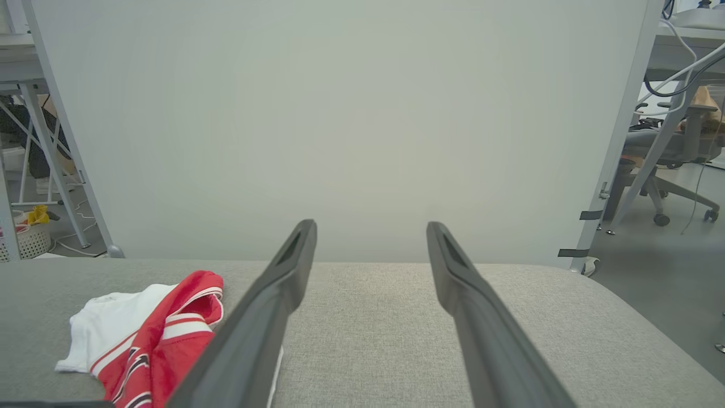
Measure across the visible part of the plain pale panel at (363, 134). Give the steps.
Real size ≈ 116.5 cm
Edges: (73, 134), (612, 134)
Apparent size = 612 − 73 = 539 px
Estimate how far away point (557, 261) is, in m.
0.619
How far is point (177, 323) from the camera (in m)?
0.232
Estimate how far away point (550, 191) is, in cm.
56.1
